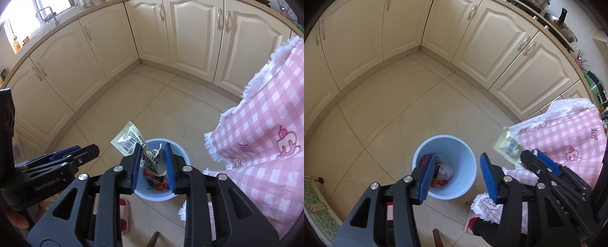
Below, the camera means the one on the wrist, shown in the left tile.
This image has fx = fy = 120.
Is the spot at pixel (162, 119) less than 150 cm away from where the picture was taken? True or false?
True
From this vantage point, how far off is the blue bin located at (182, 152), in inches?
About 16.2 in
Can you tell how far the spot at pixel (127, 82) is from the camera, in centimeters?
About 108.7 cm
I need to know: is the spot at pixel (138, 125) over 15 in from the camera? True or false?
True
